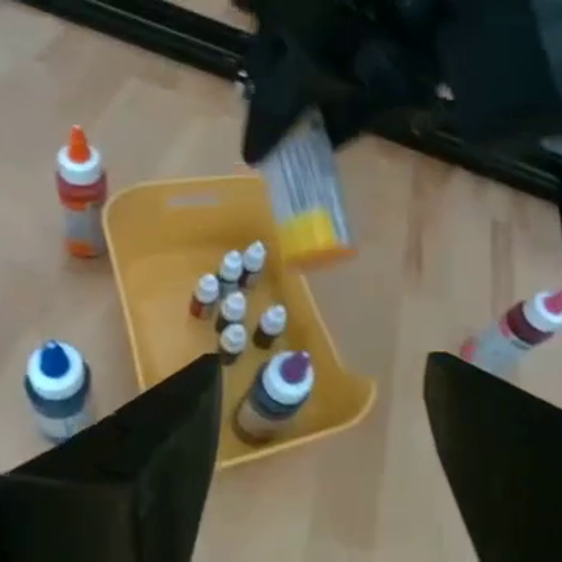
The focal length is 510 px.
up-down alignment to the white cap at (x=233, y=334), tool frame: down by 9.9 cm
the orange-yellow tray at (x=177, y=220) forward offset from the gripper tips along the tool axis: 29.7 cm
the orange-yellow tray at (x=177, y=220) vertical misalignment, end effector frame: down by 3.3 cm
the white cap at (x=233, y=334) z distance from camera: 35.7 cm
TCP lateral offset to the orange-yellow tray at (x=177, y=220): left by 8.0 cm
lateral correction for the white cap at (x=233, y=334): left
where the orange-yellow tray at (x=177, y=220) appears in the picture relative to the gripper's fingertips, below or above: above
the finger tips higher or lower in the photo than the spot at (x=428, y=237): lower
